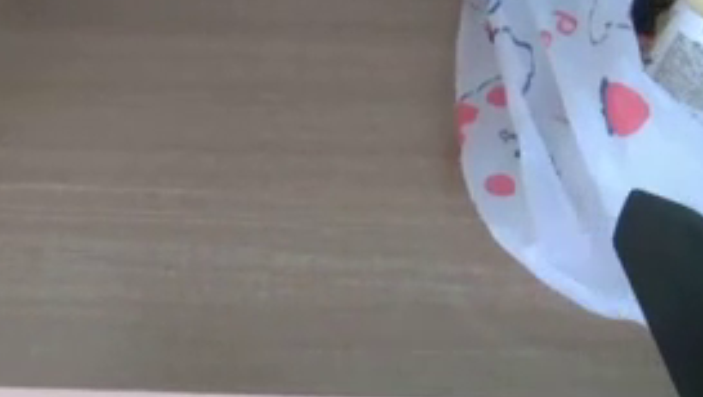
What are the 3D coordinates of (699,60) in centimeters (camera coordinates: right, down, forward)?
(17.3, -6.9, 48.0)

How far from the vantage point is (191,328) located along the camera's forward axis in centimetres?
44.4

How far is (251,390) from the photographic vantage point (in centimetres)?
42.8

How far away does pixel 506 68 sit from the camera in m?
0.51

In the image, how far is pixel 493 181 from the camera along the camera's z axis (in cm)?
48.9

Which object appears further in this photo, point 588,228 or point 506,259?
point 506,259

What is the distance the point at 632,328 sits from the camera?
19.32 inches

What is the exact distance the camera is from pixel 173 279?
461 mm

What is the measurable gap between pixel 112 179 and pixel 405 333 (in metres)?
0.19

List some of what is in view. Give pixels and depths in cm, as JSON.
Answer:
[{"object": "bag", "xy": [554, 68], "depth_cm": 47.9}]

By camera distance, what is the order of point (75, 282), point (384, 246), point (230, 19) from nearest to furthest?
1. point (75, 282)
2. point (384, 246)
3. point (230, 19)

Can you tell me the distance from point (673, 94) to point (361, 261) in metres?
0.19

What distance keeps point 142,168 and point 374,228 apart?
0.14 metres

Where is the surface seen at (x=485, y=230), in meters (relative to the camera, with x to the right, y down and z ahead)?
(0.074, 0.020, 0.517)

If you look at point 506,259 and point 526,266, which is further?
point 506,259

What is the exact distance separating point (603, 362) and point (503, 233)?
8.7 centimetres

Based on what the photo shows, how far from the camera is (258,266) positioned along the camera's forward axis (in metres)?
0.48

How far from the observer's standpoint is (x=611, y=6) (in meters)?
0.46
